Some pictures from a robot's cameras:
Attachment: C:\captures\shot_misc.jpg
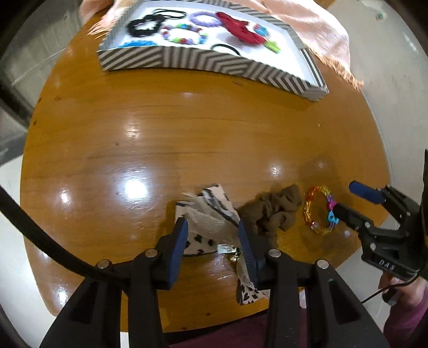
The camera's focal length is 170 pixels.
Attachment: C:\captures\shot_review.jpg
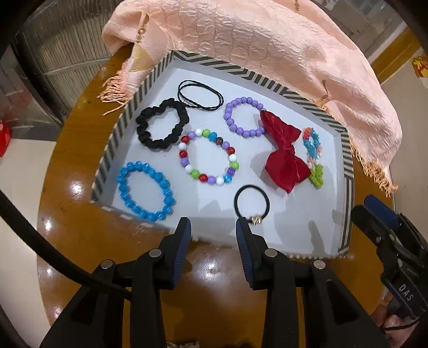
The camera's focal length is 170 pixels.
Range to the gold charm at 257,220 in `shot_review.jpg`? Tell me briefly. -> Looks like 18.2cm.
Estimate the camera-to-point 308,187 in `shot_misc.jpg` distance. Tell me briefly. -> Its depth is about 18.2cm.
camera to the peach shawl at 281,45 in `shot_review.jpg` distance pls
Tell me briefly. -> Estimated at 16.9cm.
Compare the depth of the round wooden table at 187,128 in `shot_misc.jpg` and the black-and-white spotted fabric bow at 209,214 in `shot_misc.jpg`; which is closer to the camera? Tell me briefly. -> The black-and-white spotted fabric bow is the nearer one.
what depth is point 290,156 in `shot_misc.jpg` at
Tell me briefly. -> Close to 18.2cm.
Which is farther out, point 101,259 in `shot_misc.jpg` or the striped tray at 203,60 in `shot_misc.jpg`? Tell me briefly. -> The striped tray at 203,60 in `shot_misc.jpg` is more distant.
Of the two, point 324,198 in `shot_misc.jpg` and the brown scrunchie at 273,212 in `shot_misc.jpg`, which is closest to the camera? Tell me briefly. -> Looks like the brown scrunchie at 273,212 in `shot_misc.jpg`.
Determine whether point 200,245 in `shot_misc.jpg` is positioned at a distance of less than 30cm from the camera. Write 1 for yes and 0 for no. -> 1
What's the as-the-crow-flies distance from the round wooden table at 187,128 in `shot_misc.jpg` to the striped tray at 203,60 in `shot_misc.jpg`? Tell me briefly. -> It's about 8.7cm.
